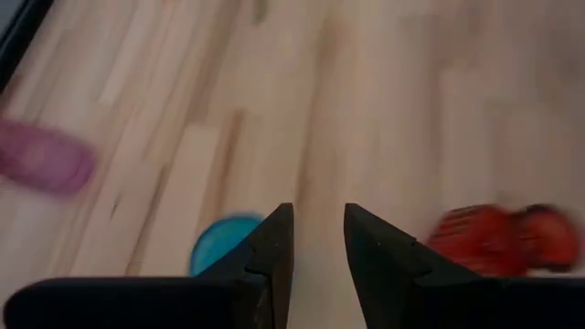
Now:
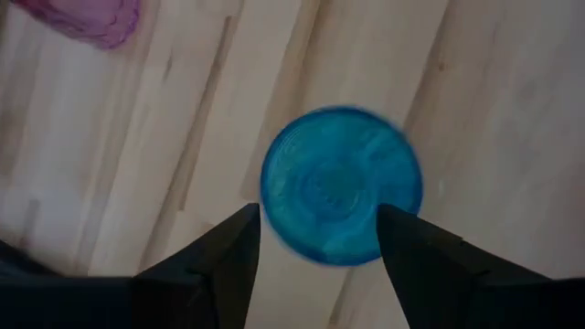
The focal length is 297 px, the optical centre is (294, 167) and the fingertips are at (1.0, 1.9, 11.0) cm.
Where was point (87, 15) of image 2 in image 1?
[50, 173]
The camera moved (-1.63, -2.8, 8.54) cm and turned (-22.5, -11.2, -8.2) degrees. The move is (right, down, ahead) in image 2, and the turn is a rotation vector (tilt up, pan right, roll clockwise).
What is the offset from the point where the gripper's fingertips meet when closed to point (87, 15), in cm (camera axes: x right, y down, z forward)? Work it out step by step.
In image 1: (50, 173)
Lens distortion: small
With the camera's turn undone = (50, 173) rotated by (22.5, 11.2, 8.2) degrees = (128, 28)
Shift in x = 128 − 87 = 41 px
Pixels from centre = 128 − 294 = -166 px
Depth = (focal length × move right − pixels from centre × move ahead) / shift = (297 × (-1.63) − (-166) × 8.54) / 41 = (-484.11 − (-1417.64)) / 41 = 933.53 / 41 = 22.8 cm
Right of the camera ≈ -16.1 cm
Down from the camera ≈ -11.9 cm
Offset = (right, down, depth) − fingertips = (-16.1, -11.9, 22.8) − (1.0, 1.9, 11.0) = (-17.1, -13.8, 11.8) cm
Would the fingertips close on that exact spot? no
